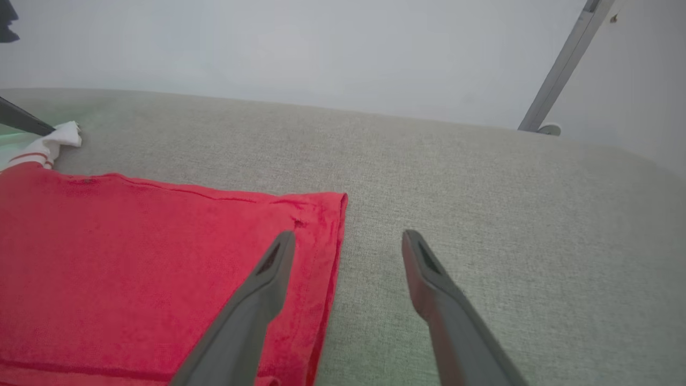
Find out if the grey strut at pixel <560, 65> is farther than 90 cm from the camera No
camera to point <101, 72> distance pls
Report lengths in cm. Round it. 50 cm
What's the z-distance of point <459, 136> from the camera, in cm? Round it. 29 cm
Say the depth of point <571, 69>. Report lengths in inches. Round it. 16 in
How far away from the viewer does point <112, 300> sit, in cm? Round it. 16 cm
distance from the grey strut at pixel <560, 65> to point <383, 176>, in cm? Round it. 41 cm
